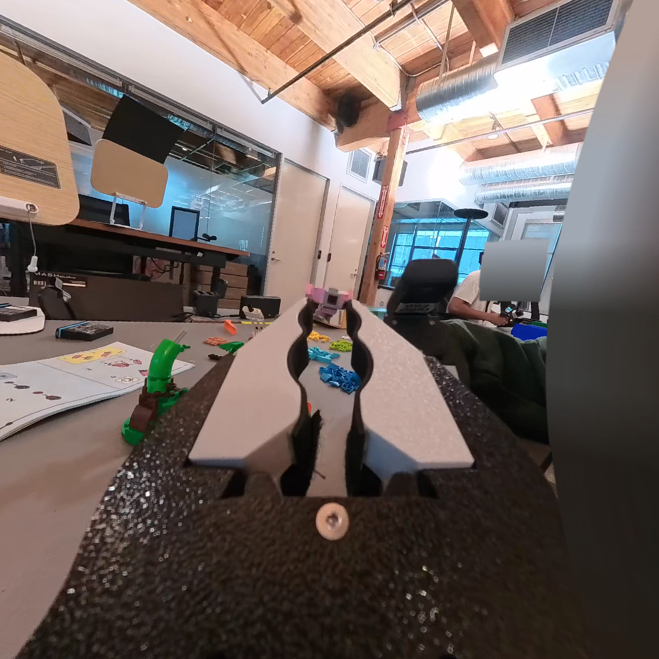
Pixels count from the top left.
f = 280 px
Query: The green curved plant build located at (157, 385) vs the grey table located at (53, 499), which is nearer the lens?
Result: The grey table.
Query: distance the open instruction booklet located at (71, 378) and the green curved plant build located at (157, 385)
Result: 14.7 centimeters.
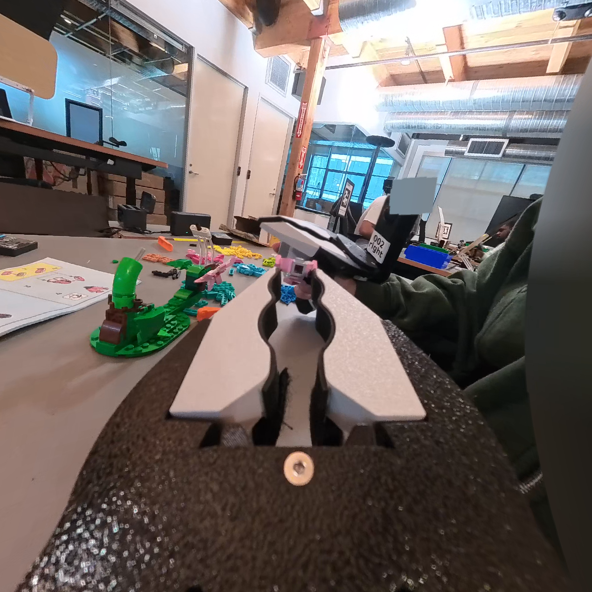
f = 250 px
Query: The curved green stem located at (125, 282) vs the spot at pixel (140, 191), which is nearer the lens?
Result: The curved green stem located at (125, 282).
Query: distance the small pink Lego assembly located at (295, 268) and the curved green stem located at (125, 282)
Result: 14.4 centimeters.
